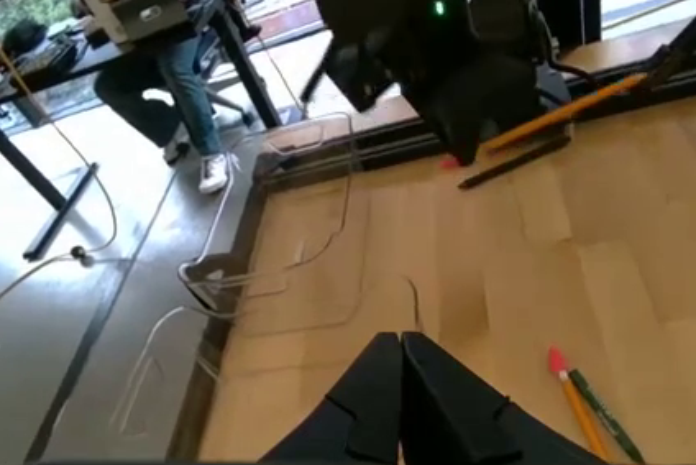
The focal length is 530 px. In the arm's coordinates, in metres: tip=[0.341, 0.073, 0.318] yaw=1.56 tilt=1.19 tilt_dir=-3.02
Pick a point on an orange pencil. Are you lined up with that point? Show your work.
Orange pencil: pixel (557, 365)
Spot straight below the gripper: below the image
Gap right in the image ≈ 0.065 m
Gap up in the image ≈ 0.204 m
Image right, in the arm's axes = (cos(yaw), sin(yaw)) = (cos(1.56), sin(1.56)) = (0.011, 1.000)
Image up, in the arm's axes = (-sin(yaw), cos(yaw)) = (-1.000, 0.011)
Move = gap right * image right + gap up * image up = 0.065 * (0.011, 1.000) + 0.204 * (-1.000, 0.011) = (-0.203, 0.067) m
New position = tip + move = (0.341, 0.073) + (-0.203, 0.067) = (0.138, 0.140) m
Length of the move = sqrt((-0.203)^2 + 0.067^2) = 0.214 m
Lined up (within 0.02 m)? 0.214 >= 0.02, so no
